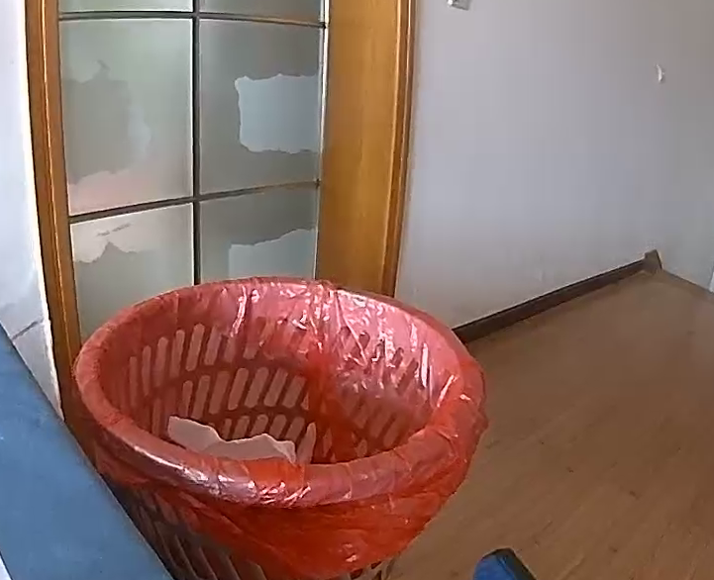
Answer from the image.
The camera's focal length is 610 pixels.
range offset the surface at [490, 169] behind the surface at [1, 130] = 1.15 m
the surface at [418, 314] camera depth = 0.51 m
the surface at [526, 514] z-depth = 1.43 m
